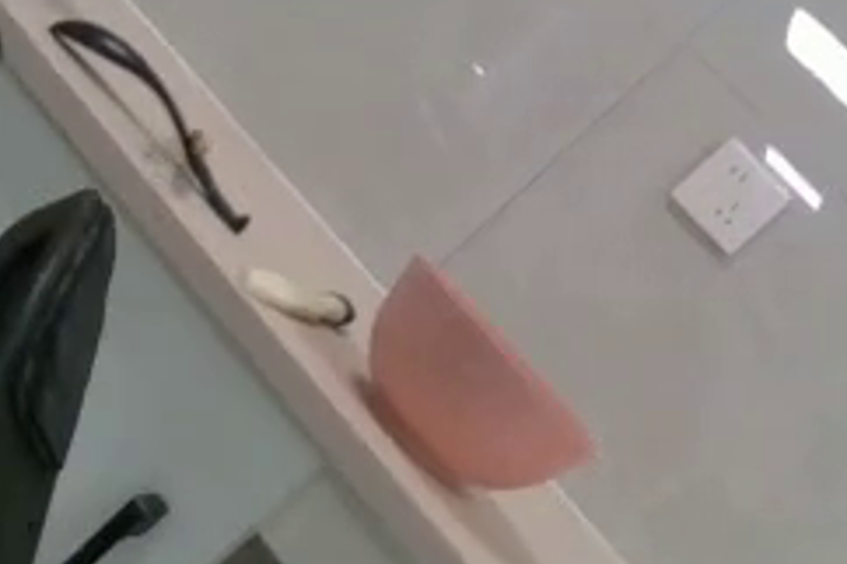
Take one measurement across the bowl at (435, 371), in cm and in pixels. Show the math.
Actual size ~ 11.9 cm
Endpoints: (379, 312), (538, 481)
Apparent size = sqrt((538 - 379)**2 + (481 - 312)**2) = 232 px
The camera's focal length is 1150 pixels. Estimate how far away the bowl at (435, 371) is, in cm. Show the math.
Distance = focal length * actual size / apparent size = 1150 * 11.9 / 232 = 59.0 cm
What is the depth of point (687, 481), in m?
1.072
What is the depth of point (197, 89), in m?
1.197
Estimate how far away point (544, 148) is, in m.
1.162
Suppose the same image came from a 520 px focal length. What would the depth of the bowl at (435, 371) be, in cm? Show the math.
Distance = focal length * actual size / apparent size = 520 * 11.9 / 232 = 26.7 cm
